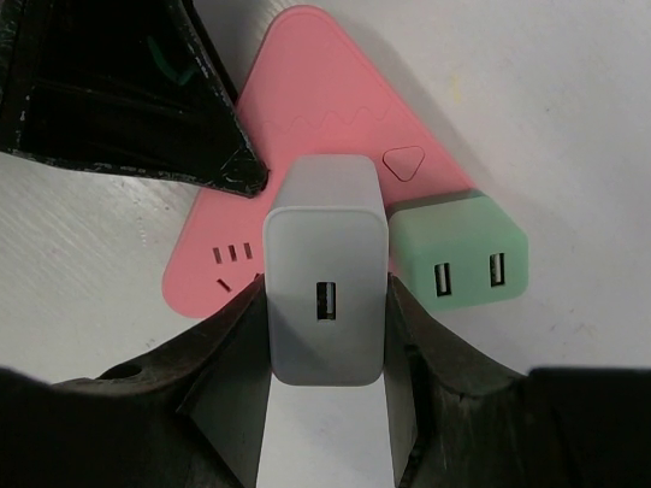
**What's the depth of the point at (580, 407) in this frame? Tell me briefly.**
In camera coordinates, the point at (580, 407) has a depth of 32 mm.

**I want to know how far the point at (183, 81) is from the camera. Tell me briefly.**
The point at (183, 81) is at a depth of 144 mm.

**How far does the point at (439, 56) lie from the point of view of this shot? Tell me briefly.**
From the lens, the point at (439, 56) is about 207 mm away.

